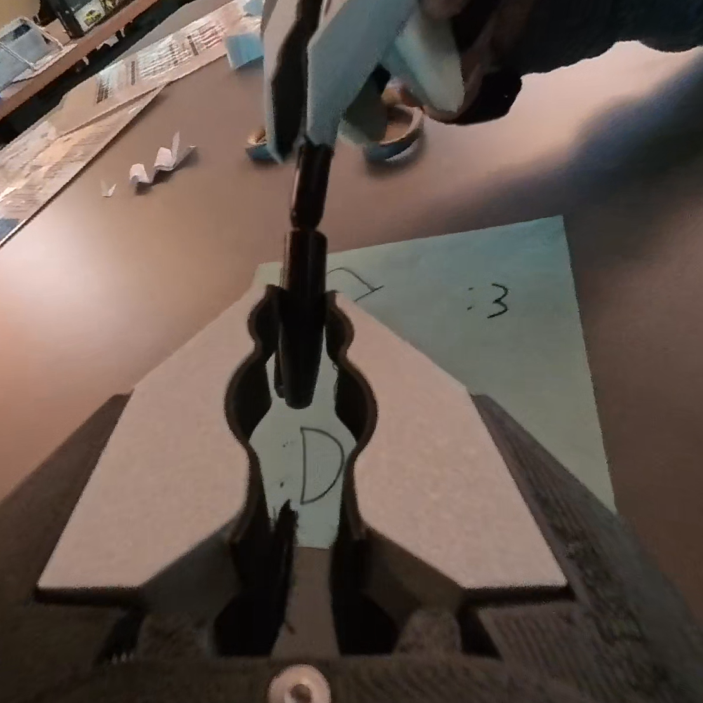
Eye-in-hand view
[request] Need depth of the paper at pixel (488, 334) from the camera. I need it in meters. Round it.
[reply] 0.21 m
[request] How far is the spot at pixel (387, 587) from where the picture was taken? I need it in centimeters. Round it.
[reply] 7 cm
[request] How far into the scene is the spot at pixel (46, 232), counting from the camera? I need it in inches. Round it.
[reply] 16 in
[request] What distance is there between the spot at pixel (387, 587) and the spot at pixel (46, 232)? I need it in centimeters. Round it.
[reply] 45 cm
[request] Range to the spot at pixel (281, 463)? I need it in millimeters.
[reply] 198 mm
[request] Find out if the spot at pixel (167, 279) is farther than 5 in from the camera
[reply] yes
